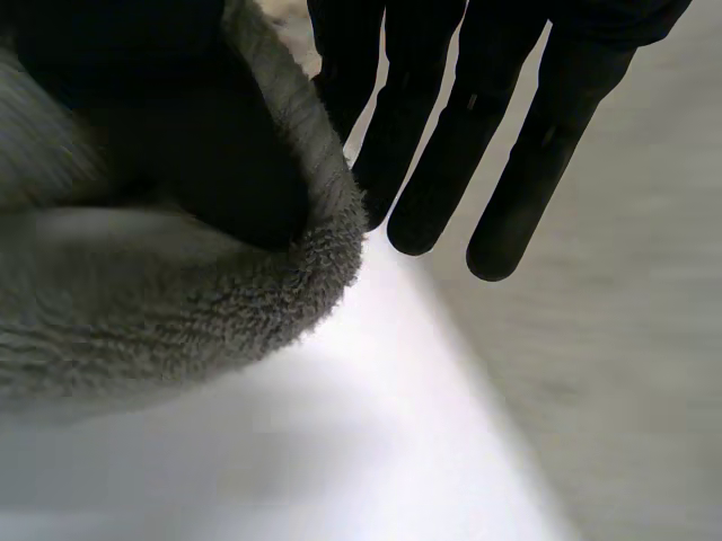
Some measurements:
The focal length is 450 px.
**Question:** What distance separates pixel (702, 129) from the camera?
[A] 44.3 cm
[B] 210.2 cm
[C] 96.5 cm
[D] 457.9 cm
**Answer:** A

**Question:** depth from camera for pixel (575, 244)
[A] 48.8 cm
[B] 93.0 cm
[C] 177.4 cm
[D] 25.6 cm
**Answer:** A

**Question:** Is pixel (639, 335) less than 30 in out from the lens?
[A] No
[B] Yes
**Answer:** B

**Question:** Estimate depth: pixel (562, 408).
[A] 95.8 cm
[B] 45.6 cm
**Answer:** B

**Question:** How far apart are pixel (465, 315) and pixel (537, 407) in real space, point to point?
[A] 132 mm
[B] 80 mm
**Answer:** A

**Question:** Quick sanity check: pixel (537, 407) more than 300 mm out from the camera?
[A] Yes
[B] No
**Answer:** A

